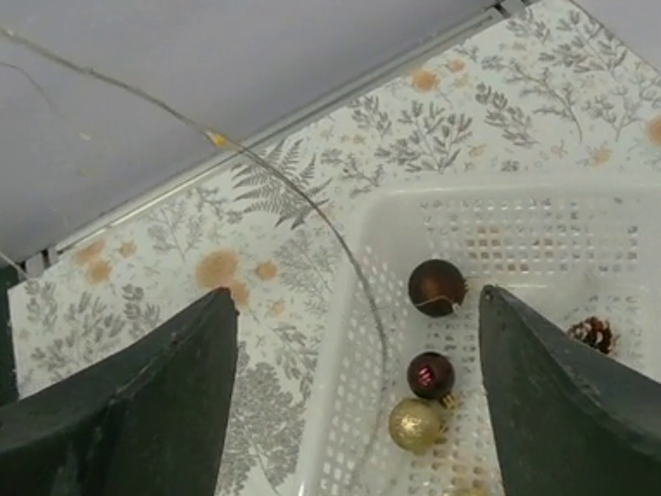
Which side edge, right or left, could the brown ball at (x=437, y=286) reach only after the longer sideways trip?

left

Would the brown ball mostly fit inside a crop of the image's right half?

yes

